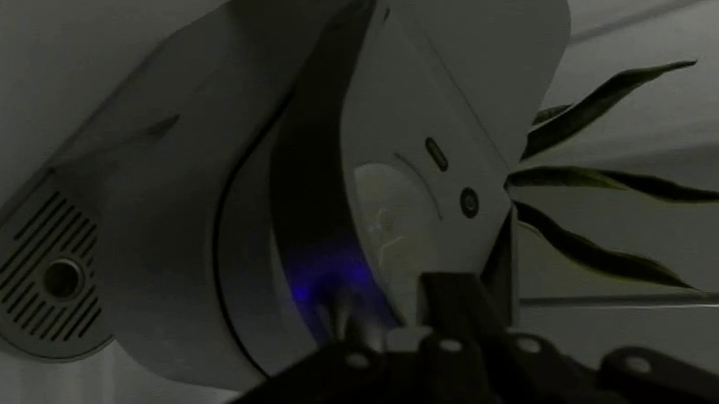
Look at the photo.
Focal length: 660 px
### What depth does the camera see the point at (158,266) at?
24.0 centimetres.

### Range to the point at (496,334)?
13.4 centimetres.

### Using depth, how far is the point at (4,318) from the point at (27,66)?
17.5 centimetres.

